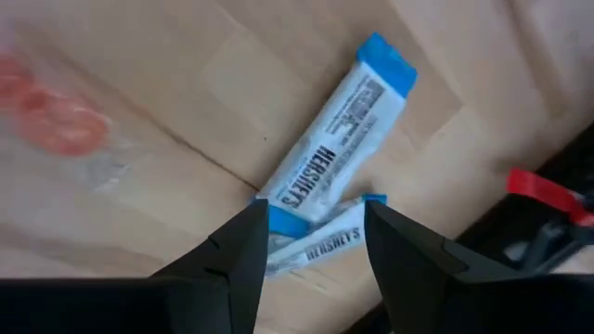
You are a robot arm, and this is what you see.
Assess if the spot at pixel x=30, y=262 is at a larger distance from the camera than the spot at pixel x=251, y=34. Answer: yes
depth check: the spot at pixel x=578, y=72 vs the spot at pixel x=355, y=17, which is farther
Use a full sentence. Answer: Depth comparison of the spot at pixel x=578, y=72 and the spot at pixel x=355, y=17: the farther is the spot at pixel x=578, y=72.
Depth-wise, the spot at pixel x=87, y=306 or the spot at pixel x=404, y=313: which comes first? Use a full sentence. Answer: Between the spot at pixel x=87, y=306 and the spot at pixel x=404, y=313, the lens is nearest to the spot at pixel x=87, y=306.
Guess how far the spot at pixel x=337, y=253 is from the lens. Round it. Use a full sentence. Answer: The camera's distance to the spot at pixel x=337, y=253 comes out to 18 centimetres.
Roughly how far is the spot at pixel x=337, y=253 from the spot at pixel x=404, y=313 in the actual scene? Round it. Use a full sentence. Answer: The 3D distance between the spot at pixel x=337, y=253 and the spot at pixel x=404, y=313 comes to 10 centimetres.
